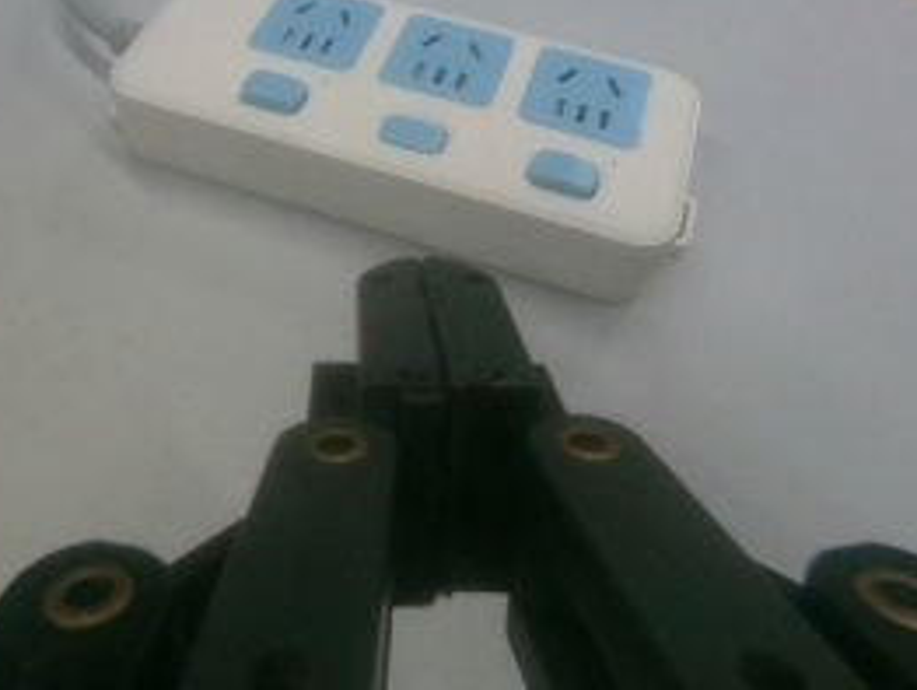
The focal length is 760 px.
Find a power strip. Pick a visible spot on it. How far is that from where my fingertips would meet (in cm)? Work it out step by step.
Where the fingertips would meet: at (412, 313), depth: about 11.2 cm
Power strip: at (495, 141), depth: about 20.9 cm
Forward = object depth - fingertip depth = 20.9 - 11.2 = 9.7 cm
Right of the fingertips: about 3.0 cm
Down from the fingertips: about -4.2 cm
Total distance = sqrt(forward^2 + right^2 + down^2) = sqrt(9.7^2 + 3.0^2 + (-4.2)^2) = 11.0 cm
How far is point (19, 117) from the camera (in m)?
0.252
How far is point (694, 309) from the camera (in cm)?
21.5
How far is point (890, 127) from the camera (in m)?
0.258
